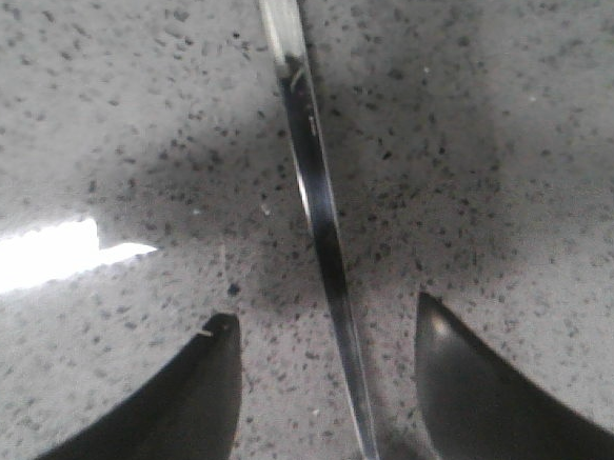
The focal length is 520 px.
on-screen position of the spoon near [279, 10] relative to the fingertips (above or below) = above
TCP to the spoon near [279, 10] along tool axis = 3.7 cm
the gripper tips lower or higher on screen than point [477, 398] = higher
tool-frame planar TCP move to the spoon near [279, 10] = left by 1.4 cm and up by 7.2 cm
